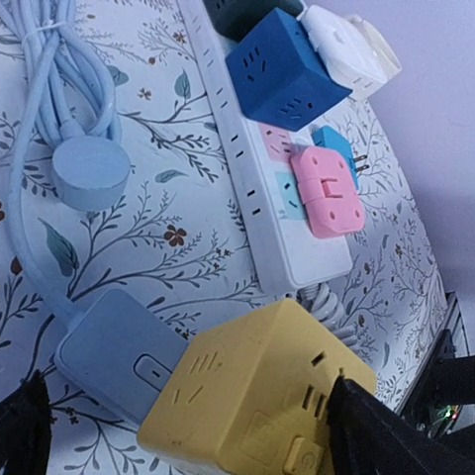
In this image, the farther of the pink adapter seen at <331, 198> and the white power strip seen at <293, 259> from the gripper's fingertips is the pink adapter.
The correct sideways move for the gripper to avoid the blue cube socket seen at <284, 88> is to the left.
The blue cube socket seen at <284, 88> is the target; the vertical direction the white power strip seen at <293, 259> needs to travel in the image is up.
